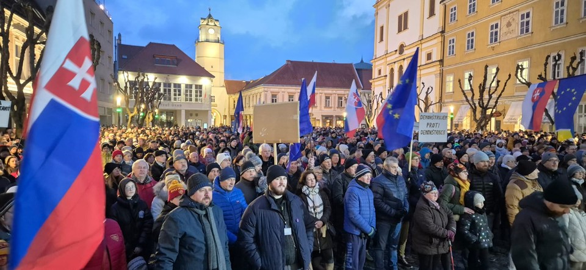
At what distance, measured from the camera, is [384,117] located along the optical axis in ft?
23.6

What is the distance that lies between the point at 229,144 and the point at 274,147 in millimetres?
7266

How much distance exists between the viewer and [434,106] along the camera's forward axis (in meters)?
37.2

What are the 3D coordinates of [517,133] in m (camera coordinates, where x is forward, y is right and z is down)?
(16.83, 10.63, -0.06)

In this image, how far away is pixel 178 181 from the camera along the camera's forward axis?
412 centimetres

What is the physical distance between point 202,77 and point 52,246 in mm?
53148

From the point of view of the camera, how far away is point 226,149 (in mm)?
9836

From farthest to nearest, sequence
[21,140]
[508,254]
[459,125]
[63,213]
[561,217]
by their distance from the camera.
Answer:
[459,125], [21,140], [508,254], [561,217], [63,213]

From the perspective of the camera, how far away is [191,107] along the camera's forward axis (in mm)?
52406

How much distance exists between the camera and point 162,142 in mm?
13281

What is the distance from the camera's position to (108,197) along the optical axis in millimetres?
4840

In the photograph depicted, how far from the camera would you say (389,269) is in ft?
19.3

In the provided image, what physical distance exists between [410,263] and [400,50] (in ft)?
134

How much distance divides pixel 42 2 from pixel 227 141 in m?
22.5

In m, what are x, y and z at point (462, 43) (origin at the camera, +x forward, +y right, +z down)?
(33.25, 15.86, -8.57)

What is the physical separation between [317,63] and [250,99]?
14181 millimetres

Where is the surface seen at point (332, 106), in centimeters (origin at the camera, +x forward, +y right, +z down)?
(6216, 700, -502)

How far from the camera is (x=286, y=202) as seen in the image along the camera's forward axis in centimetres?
409

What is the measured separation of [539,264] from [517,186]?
6.52 feet

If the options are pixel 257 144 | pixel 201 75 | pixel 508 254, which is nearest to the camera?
pixel 508 254

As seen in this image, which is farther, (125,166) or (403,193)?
(125,166)

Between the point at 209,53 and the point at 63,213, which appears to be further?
the point at 209,53

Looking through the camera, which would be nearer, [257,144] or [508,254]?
[508,254]
